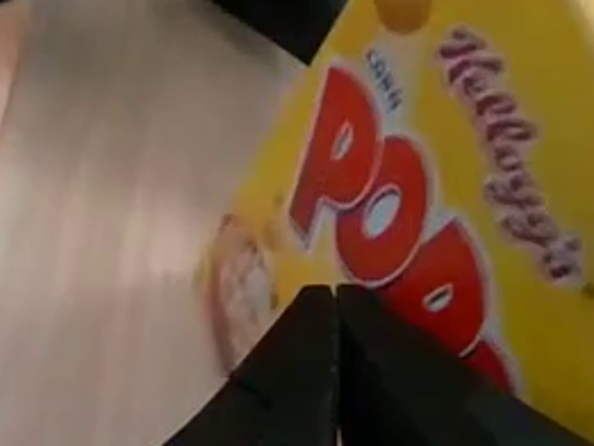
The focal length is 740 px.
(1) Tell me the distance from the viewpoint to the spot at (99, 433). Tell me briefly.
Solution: The spot at (99, 433) appears at a camera distance of 15.8 centimeters.
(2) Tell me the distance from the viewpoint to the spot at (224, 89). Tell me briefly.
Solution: The spot at (224, 89) appears at a camera distance of 20.9 centimeters.
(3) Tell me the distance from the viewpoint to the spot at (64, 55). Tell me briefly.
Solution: The spot at (64, 55) appears at a camera distance of 20.1 centimeters.
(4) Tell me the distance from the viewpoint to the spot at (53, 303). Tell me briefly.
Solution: The spot at (53, 303) appears at a camera distance of 16.8 centimeters.
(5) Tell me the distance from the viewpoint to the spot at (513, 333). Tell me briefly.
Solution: The spot at (513, 333) appears at a camera distance of 8.9 centimeters.
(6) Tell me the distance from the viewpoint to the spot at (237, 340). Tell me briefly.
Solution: The spot at (237, 340) appears at a camera distance of 15.9 centimeters.
